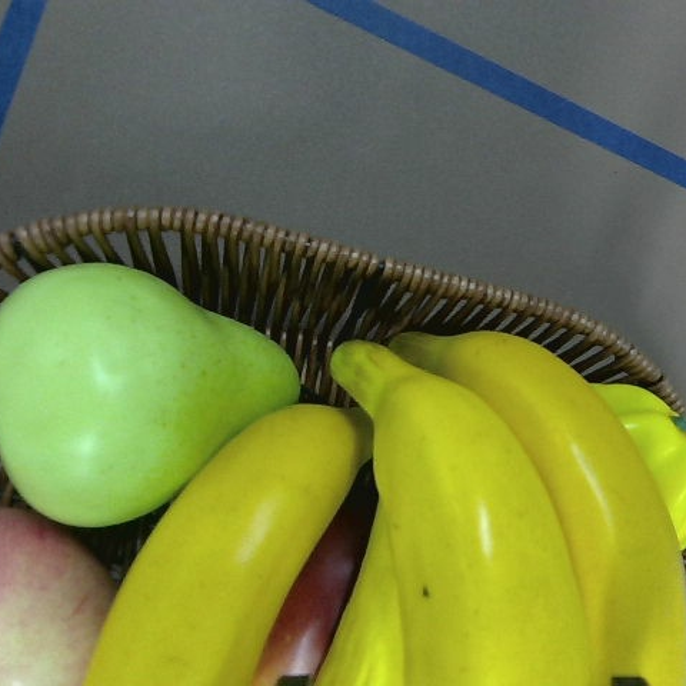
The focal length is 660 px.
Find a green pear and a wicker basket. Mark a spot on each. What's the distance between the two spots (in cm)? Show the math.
Green pear: pixel (117, 382), depth ≈ 15.9 cm
Wicker basket: pixel (317, 293), depth ≈ 21.5 cm
Gap in the image plane ≈ 4.8 cm
Depth gap = 21.5 − 15.9 = 5.6 cm
Distance = √(gap in the image plane² + depth gap²) = √(4.8² + 5.6²) = 7.4 cm
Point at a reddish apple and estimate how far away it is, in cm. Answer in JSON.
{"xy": [27, 593], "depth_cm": 16.8}
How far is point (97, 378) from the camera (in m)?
0.16
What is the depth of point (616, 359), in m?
0.23
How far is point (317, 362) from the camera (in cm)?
23.9
